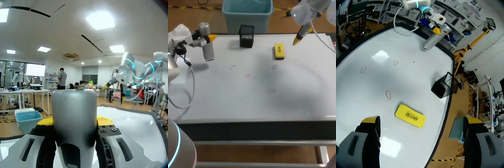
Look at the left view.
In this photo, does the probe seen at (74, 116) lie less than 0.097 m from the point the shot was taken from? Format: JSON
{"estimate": true}
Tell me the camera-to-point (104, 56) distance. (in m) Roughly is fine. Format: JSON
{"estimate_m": 3.9}
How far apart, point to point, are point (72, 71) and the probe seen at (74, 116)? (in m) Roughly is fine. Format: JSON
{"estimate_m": 6.1}
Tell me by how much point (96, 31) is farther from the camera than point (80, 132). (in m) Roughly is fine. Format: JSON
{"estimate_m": 1.8}
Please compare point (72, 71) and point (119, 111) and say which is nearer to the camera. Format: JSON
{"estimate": "point (119, 111)"}
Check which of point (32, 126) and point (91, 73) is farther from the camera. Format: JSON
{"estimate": "point (91, 73)"}
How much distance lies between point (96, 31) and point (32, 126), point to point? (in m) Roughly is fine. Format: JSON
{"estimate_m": 3.0}
